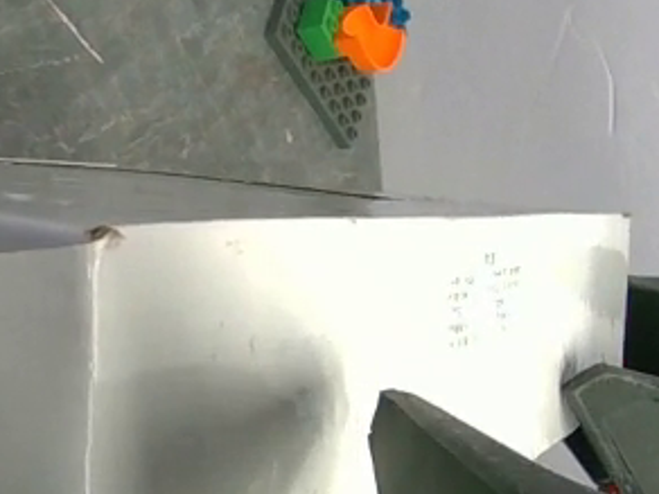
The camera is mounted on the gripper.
proximity winner point (572, 206) vs point (211, 314)	point (211, 314)
distance from camera to point (348, 285)	16.3 cm
point (420, 477) camera depth	13.0 cm
point (572, 206) / point (348, 285) distance	67.0 cm
point (436, 416) z-depth	13.5 cm
sensor-to-point (653, 328) distance	38.4 cm
distance camera to point (251, 285)	13.6 cm
